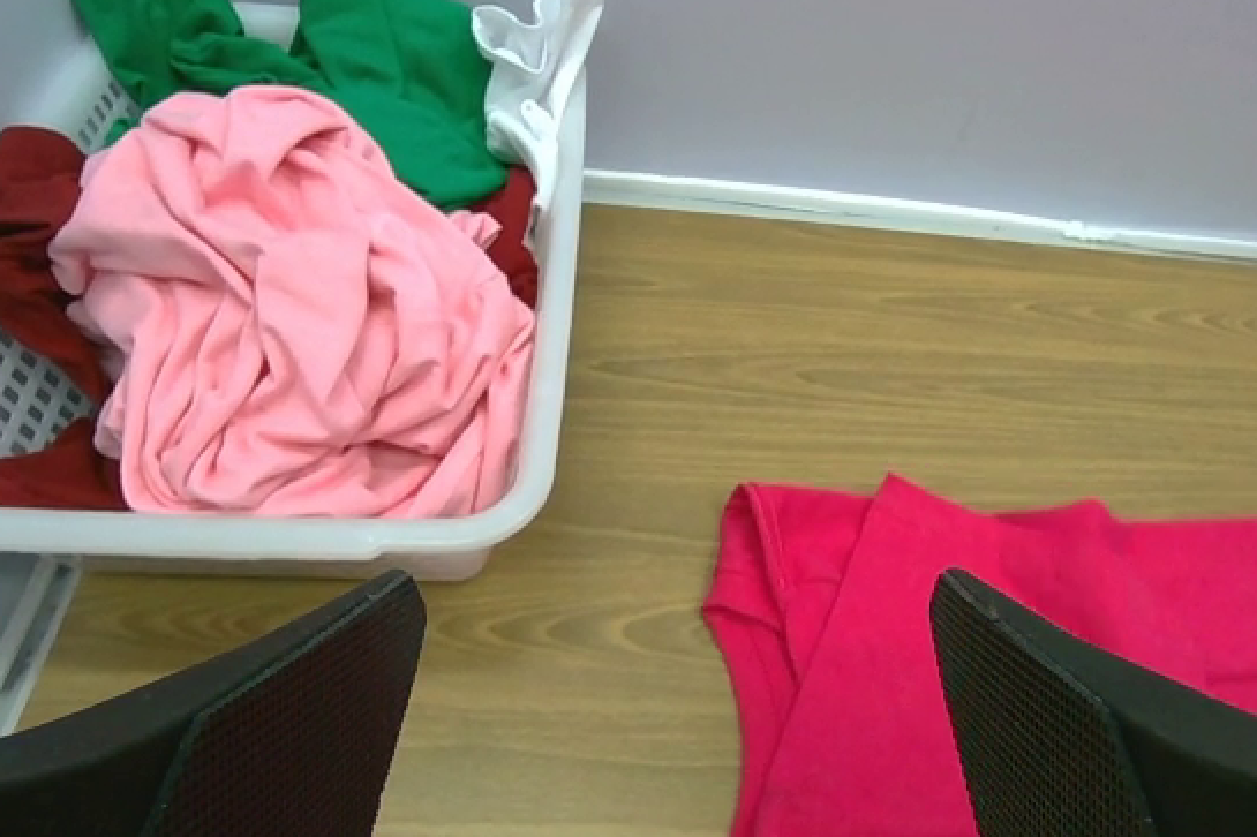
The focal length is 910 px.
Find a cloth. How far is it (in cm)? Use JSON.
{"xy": [321, 340], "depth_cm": 35.1}
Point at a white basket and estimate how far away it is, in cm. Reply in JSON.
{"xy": [24, 400], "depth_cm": 40.1}
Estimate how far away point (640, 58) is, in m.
0.562
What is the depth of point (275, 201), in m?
0.379
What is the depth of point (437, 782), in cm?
38.7
